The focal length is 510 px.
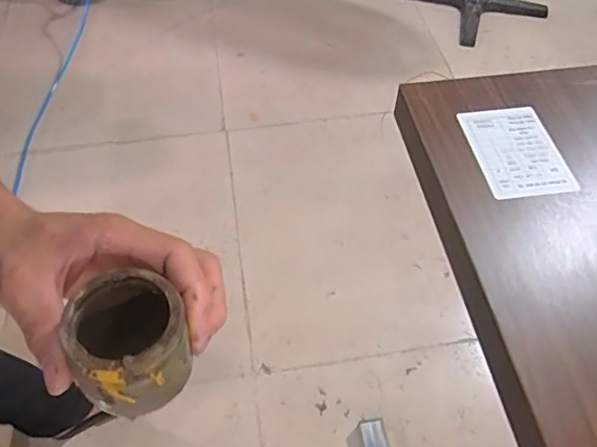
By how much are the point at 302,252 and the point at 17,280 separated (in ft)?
3.829

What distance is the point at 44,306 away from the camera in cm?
25.7

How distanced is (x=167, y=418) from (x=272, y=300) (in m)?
0.368

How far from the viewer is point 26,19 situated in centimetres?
204.4

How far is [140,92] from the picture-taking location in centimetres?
188.1

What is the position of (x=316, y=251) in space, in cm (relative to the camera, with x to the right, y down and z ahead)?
(4.9, 7.7, 142.0)

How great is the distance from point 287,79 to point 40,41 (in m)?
1.052

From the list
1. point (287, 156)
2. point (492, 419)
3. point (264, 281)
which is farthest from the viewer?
point (287, 156)

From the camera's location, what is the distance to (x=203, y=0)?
6.621 ft

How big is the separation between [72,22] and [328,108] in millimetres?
1092

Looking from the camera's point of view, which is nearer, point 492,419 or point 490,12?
point 492,419

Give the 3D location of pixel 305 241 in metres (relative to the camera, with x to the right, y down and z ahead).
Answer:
(0.020, 0.050, 1.442)

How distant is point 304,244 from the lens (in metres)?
1.436

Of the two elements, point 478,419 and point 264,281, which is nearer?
point 478,419

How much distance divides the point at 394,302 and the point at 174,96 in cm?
107.2

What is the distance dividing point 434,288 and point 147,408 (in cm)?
116.7

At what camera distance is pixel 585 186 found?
0.439 metres

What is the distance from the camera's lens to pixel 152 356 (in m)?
0.225

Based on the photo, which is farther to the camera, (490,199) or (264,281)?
(264,281)

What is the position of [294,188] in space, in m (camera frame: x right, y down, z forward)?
(-0.011, -0.107, 1.562)

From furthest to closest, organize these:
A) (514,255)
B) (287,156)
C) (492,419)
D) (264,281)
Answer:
(287,156) > (264,281) > (492,419) > (514,255)

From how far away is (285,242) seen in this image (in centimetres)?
143.8

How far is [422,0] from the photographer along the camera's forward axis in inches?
83.05
